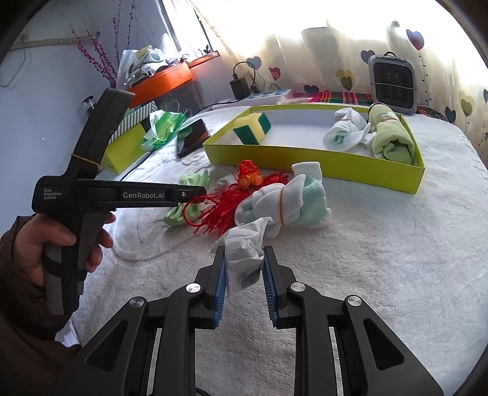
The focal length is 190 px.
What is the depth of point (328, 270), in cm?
12.2
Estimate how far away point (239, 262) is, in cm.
10.3
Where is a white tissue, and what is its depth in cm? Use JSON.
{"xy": [243, 241], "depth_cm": 10.8}
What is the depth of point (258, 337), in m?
0.102
